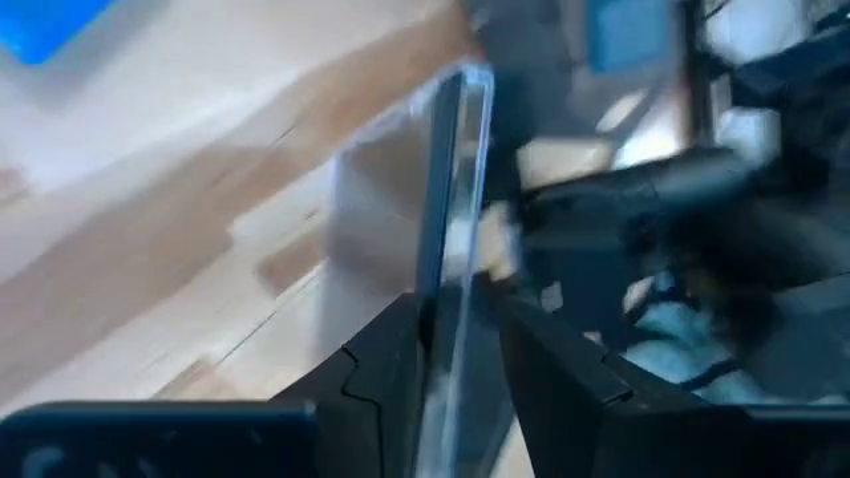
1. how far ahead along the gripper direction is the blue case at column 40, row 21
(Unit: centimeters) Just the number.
6.3
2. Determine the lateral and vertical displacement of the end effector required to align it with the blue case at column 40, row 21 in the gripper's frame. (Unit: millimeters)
left 141 / up 76
